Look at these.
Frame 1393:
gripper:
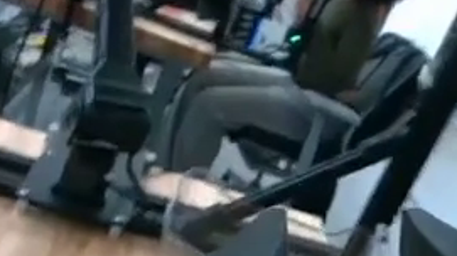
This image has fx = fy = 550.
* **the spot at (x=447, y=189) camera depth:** 140.7 inches
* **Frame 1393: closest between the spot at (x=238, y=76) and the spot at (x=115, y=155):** the spot at (x=115, y=155)
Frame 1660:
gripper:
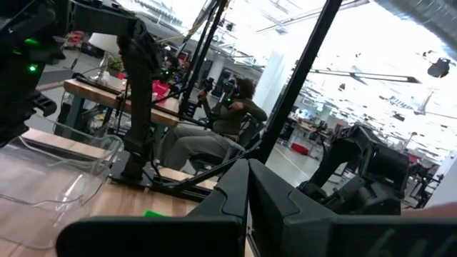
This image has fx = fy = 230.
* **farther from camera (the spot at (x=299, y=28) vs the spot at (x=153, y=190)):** the spot at (x=299, y=28)
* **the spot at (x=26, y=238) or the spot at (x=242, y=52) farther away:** the spot at (x=242, y=52)
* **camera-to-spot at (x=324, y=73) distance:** 203.9 inches
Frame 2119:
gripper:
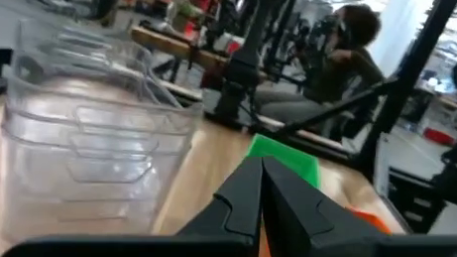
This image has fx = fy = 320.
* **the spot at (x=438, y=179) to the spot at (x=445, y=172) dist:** 1.0 inches
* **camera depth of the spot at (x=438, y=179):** 32.1 inches
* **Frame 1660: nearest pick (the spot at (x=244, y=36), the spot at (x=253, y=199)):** the spot at (x=253, y=199)
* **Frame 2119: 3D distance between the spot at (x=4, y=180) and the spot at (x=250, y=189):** 11.3 inches
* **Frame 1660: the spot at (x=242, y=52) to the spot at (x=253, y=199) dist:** 218.1 inches
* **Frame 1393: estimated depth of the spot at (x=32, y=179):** 26.3 inches
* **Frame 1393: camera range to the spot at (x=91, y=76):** 24.8 inches
